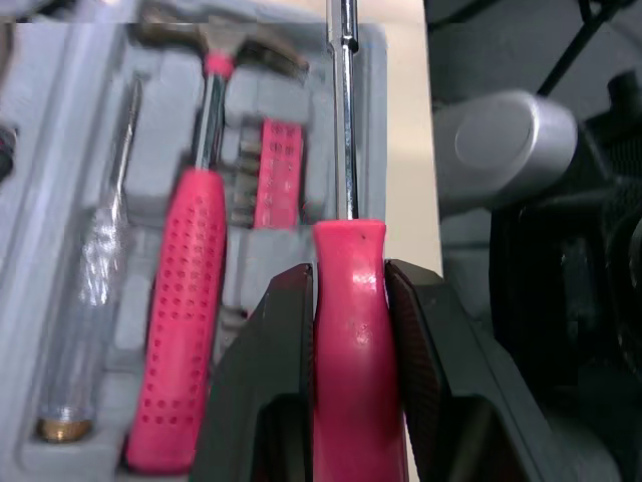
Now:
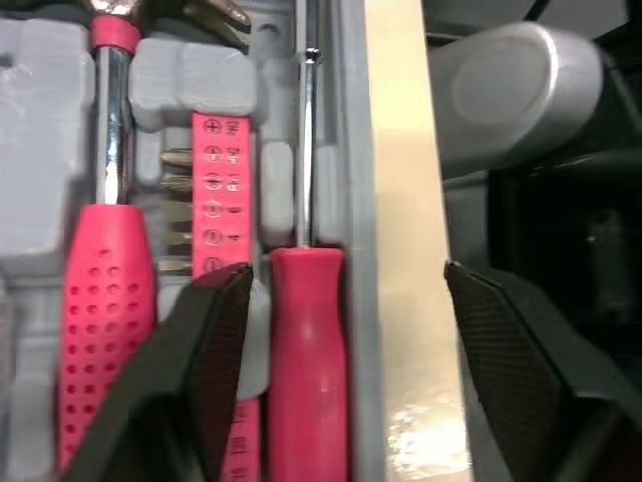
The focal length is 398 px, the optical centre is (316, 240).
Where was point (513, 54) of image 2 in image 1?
[504, 115]
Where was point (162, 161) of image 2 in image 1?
[239, 149]
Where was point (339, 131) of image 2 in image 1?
[363, 141]
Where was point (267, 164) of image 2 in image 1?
[311, 159]
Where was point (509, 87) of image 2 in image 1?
[500, 140]
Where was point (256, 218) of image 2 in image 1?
[299, 194]
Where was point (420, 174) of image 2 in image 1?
[419, 183]
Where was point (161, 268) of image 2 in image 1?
[231, 219]
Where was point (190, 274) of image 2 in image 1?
[250, 226]
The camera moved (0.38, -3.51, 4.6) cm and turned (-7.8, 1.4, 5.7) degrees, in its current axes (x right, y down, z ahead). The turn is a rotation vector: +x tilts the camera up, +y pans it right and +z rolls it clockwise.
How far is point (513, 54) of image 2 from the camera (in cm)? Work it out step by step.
In image 1: (504, 115)
Lens distortion: small
With the camera's turn undone = (504, 115) rotated by (7.8, -1.4, -5.7) degrees = (486, 35)
Parallax in x = 486 − 513 = -27 px
Pixels from centre = 486 − 316 = 170 px
Depth = (focal length × move right − pixels from centre × move ahead) ÷ parallax = (398 × 0.38 − 170 × 4.6) ÷ (-27) = (151.24 − 782) ÷ (-27) = -630.76 ÷ (-27) = 23.4 cm
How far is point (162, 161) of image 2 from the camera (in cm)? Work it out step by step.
In image 1: (239, 149)
Lens distortion: small
With the camera's turn undone = (239, 149) rotated by (7.8, -1.4, -5.7) degrees = (214, 98)
Parallax in y = 98 − 161 = -63 px
Pixels from centre = 98 − 240 = -142 px
Depth = (focal length × move down − pixels from centre × move ahead) ÷ parallax = (398 × (-3.51) − (-142) × 4.6) ÷ (-63) = (-1396.98 − (-653.2)) ÷ (-63) = -743.78 ÷ (-63) = 11.8 cm
